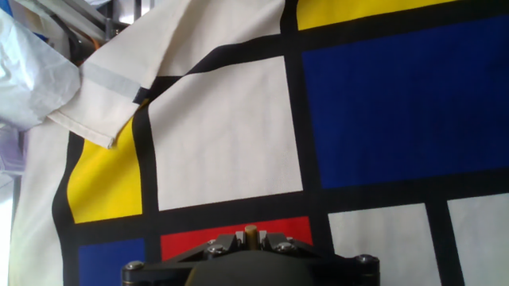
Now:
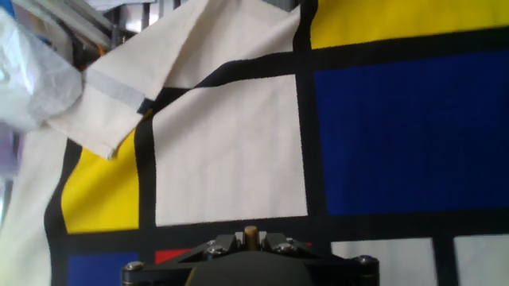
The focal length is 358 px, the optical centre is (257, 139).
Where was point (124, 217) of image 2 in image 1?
[128, 204]
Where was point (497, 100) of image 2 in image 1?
[482, 66]
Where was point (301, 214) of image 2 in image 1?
[296, 190]
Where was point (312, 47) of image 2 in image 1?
[299, 28]
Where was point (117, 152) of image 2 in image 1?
[116, 142]
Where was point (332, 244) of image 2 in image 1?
[329, 216]
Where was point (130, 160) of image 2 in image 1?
[129, 149]
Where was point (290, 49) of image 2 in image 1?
[278, 31]
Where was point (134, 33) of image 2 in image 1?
[127, 25]
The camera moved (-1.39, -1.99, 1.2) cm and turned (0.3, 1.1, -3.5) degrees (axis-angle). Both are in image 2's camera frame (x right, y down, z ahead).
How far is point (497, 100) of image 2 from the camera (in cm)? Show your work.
In image 1: (482, 66)
Lens distortion: small
With the camera's turn undone = (482, 66) rotated by (-0.3, -1.1, 3.5) degrees = (476, 82)
Disparity in x = 476 - 497 = -21 px
Pixels from centre = 476 - 257 = 219 px
Depth = (focal length * move right - pixels from centre * move ahead) / disparity = (358 * (-1.39) - 219 * 1.2) / (-21) = (-497.62 - 262.8) / (-21) = -760.42 / (-21) = 36.2 cm
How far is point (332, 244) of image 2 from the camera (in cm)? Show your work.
In image 1: (329, 216)
Lens distortion: small
With the camera's turn undone = (329, 216) rotated by (-0.3, -1.1, 3.5) degrees = (317, 222)
Disparity in y = 222 - 244 = -22 px
Pixels from centre = 222 - 139 = 83 px
Depth = (focal length * move down - pixels from centre * move ahead) / disparity = (358 * (-1.99) - 83 * 1.2) / (-22) = (-712.42 - 99.6) / (-22) = -812.02 / (-22) = 36.9 cm
